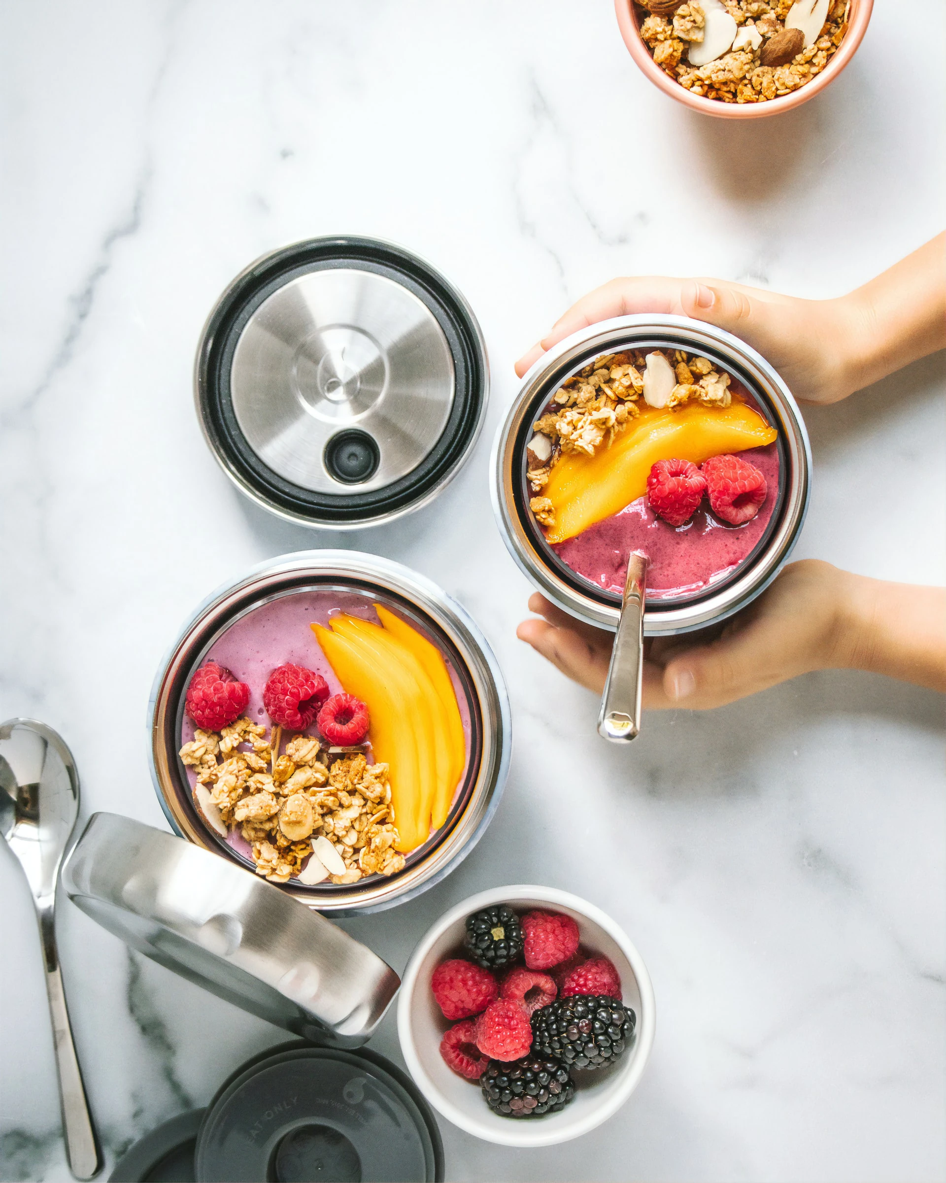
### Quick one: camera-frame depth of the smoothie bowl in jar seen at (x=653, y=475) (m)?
0.38m

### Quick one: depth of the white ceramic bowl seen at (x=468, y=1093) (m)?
0.42m

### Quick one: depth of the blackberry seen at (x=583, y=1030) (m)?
0.40m

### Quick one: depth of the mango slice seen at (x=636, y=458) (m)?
0.38m

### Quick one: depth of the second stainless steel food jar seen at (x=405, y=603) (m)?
0.41m

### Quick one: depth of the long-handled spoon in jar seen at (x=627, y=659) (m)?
0.33m

